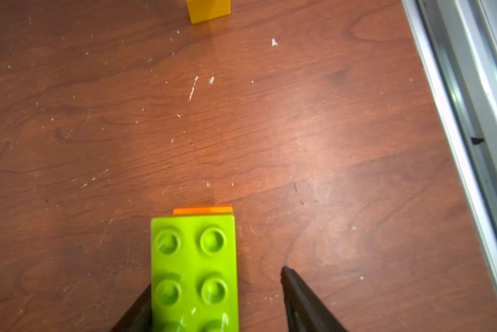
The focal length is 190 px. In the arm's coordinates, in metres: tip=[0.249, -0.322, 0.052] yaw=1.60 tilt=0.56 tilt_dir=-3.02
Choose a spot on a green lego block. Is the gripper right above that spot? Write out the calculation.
Green lego block: pixel (194, 279)
Going straight down, the gripper lands at: (228, 276)
Offset right in the picture ~ -0.011 m
Offset up in the picture ~ 0.011 m
Picture right, in the arm's axes = (cos(yaw), sin(yaw)) = (cos(1.60), sin(1.60)) = (-0.029, 1.000)
Picture up, in the arm's axes = (-sin(yaw), cos(yaw)) = (-1.000, -0.029)
Move = offset right * picture right + offset up * picture up = -0.011 * (-0.029, 1.000) + 0.011 * (-1.000, -0.029) = (-0.011, -0.011) m
Goal = tip + move = (0.249, -0.322) + (-0.011, -0.011) = (0.238, -0.333) m
Distance to move = sqrt((-0.011)**2 + (-0.011)**2) = 0.016 m
Lined up (within 0.02 m)? 0.016 < 0.02, so yes
